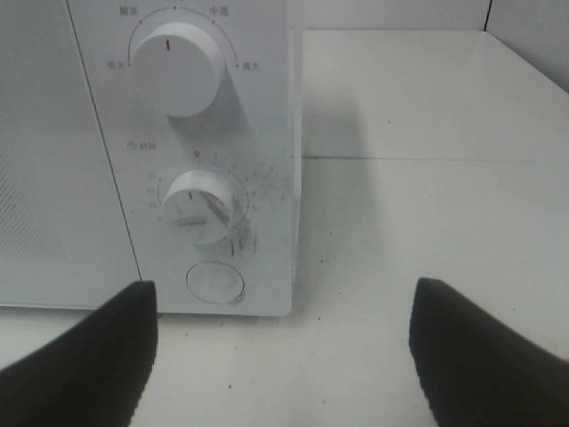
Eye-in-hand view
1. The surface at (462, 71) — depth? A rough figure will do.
approximately 76 cm
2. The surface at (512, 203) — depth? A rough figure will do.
approximately 43 cm
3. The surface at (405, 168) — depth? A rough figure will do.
approximately 49 cm
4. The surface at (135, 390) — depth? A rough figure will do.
approximately 10 cm
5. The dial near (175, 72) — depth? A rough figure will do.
approximately 19 cm
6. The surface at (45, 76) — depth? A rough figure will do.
approximately 21 cm
